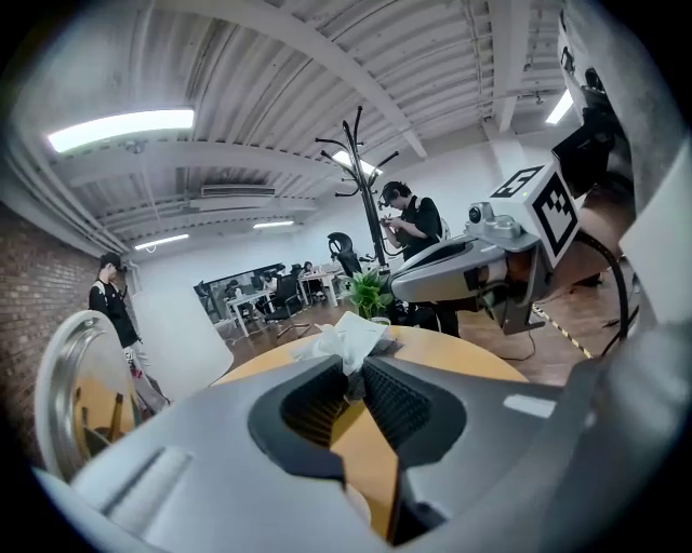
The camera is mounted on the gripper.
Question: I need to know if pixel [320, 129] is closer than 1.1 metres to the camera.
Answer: No

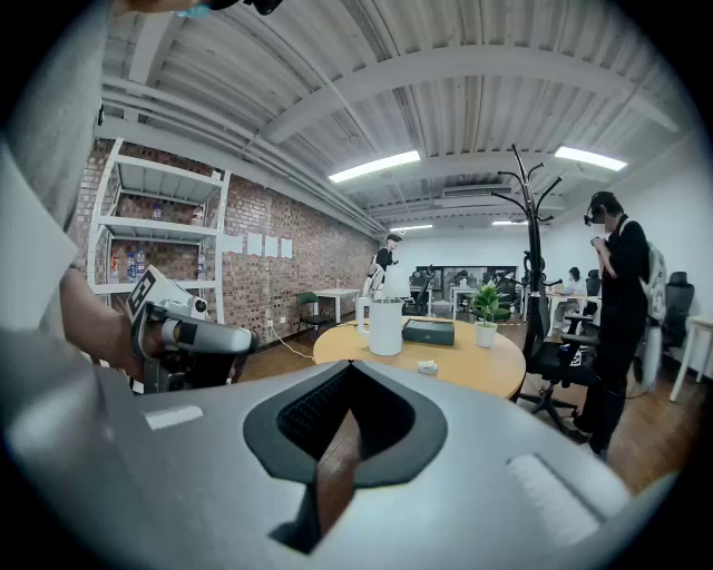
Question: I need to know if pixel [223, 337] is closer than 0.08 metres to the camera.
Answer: No

